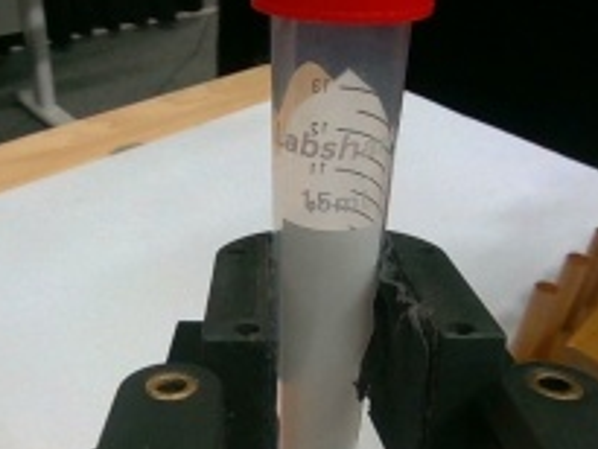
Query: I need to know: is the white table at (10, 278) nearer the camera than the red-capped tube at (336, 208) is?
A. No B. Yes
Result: A.
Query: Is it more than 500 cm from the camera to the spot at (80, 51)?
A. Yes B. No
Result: B.
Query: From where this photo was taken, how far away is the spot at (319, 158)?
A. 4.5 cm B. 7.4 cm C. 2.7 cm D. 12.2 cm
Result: B.
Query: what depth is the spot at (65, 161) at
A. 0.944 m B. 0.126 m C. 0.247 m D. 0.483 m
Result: D.
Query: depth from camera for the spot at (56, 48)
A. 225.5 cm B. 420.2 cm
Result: A.
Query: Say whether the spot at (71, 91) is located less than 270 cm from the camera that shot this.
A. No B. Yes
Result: B.
